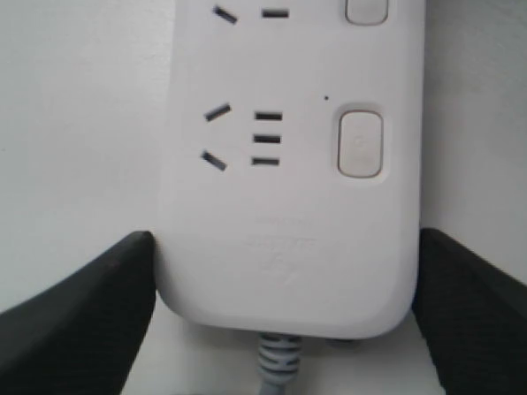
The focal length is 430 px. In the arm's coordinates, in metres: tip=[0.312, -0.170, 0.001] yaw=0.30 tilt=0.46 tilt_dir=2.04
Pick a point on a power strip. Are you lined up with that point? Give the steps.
Power strip: pixel (287, 231)
Where the gripper would land: (287, 279)
Gap right in the image ≈ 0.001 m
Gap up in the image ≈ 0.013 m
Image right, in the arm's axes = (cos(yaw), sin(yaw)) = (cos(0.30), sin(0.30)) = (0.955, 0.296)
Image up, in the arm's axes = (-sin(yaw), cos(yaw)) = (-0.296, 0.955)
Move = gap right * image right + gap up * image up = 0.001 * (0.955, 0.296) + 0.013 * (-0.296, 0.955) = (-0.003, 0.013) m
Goal = tip + move = (0.312, -0.170) + (-0.003, 0.013) = (0.309, -0.157) m
Distance to move = sqrt((-0.003)^2 + 0.013^2) = 0.013 m
Lined up (within 0.02 m)? 0.013 < 0.02, so yes
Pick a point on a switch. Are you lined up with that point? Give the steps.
Switch: pixel (360, 125)
Where the gripper would land: (287, 279)
Gap right in the image ≈ 0.020 m
Gap up in the image ≈ 0.041 m
Image right, in the arm's axes = (cos(yaw), sin(yaw)) = (cos(0.30), sin(0.30)) = (0.955, 0.296)
Image up, in the arm's axes = (-sin(yaw), cos(yaw)) = (-0.296, 0.955)
Move = gap right * image right + gap up * image up = 0.020 * (0.955, 0.296) + 0.041 * (-0.296, 0.955) = (0.007, 0.045) m
Goal = tip + move = (0.312, -0.170) + (0.007, 0.045) = (0.319, -0.125) m
Distance to move = sqrt(0.007^2 + 0.045^2) = 0.046 m
Lined up (within 0.02 m)? 0.046 >= 0.02, so no
